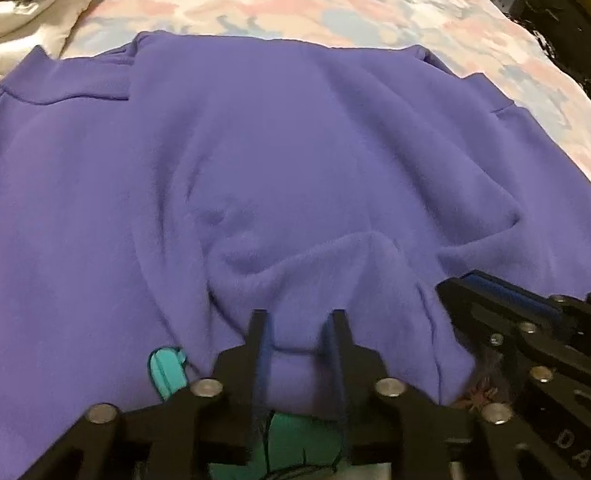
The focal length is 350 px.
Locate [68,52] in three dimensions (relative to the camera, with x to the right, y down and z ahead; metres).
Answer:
(-0.242, -0.195, 0.282)

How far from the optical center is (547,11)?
81.1 centimetres

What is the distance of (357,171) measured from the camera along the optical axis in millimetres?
184

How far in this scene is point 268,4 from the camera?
394mm

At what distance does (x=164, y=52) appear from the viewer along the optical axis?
222 mm

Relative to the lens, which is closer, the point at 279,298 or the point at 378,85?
the point at 279,298

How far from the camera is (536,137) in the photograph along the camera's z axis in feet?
0.88

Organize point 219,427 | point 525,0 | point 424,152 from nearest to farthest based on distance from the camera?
point 219,427, point 424,152, point 525,0

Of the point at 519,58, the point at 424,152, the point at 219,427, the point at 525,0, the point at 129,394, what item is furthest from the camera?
the point at 525,0

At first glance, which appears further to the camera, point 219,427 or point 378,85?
point 378,85

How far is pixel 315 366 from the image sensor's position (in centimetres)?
12.8

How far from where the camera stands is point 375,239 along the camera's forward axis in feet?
0.47

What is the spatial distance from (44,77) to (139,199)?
6.99 inches

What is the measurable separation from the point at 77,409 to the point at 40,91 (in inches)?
9.09

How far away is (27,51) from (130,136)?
0.23 metres

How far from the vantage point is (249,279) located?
139mm

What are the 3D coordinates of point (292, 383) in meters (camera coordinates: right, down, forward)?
(-0.001, 0.053, 0.125)

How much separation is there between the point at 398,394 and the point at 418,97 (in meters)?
0.23

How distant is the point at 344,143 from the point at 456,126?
0.11 meters

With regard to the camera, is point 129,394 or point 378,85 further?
point 378,85

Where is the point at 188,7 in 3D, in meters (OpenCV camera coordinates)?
(-0.135, -0.287, 0.361)

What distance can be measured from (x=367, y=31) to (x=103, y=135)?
0.37 metres

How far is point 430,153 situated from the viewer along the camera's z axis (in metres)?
0.19
